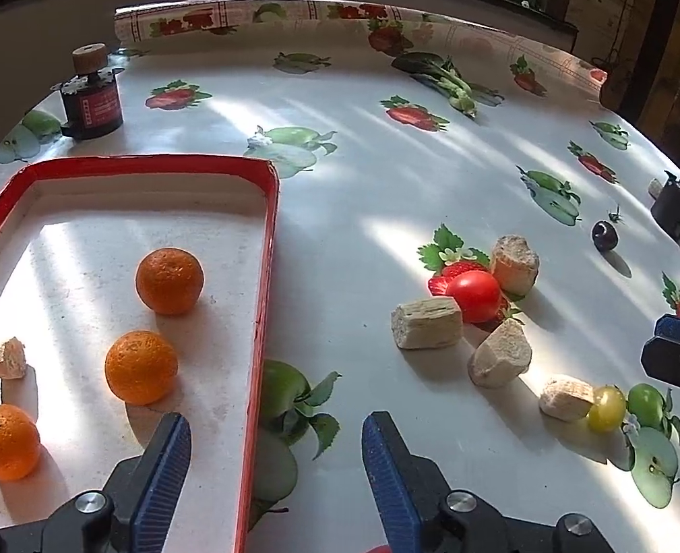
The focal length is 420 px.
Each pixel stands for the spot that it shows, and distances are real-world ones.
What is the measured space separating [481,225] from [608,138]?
0.48 meters

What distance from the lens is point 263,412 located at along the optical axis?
0.19m

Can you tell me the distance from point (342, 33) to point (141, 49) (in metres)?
0.30

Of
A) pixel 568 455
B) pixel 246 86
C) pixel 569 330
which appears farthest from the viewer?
pixel 246 86

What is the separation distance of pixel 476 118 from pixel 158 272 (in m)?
0.44

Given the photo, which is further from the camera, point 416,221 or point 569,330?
point 416,221

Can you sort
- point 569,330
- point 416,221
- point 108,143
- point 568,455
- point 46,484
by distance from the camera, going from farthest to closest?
point 108,143
point 416,221
point 569,330
point 568,455
point 46,484

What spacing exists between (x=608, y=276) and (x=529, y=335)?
139 millimetres

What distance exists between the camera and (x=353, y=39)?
0.58 meters

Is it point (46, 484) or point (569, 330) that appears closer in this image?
point (46, 484)

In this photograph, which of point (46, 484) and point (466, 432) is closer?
point (46, 484)

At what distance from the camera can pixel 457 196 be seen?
343 mm

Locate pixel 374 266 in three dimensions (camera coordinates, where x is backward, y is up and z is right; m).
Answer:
(-0.270, 0.007, 0.022)

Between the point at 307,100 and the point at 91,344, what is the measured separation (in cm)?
35.2

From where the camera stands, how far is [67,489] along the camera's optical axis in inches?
5.46

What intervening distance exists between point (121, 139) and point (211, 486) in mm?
331

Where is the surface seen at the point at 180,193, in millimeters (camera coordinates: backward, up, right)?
(-286, 63, -115)

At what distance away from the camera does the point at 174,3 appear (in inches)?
18.41

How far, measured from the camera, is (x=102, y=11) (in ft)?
3.43

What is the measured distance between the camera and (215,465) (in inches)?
6.47

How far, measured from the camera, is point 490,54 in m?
0.63

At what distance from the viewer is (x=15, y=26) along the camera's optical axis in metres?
0.98

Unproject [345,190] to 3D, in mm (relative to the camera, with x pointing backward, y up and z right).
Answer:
(-321, 67, 5)
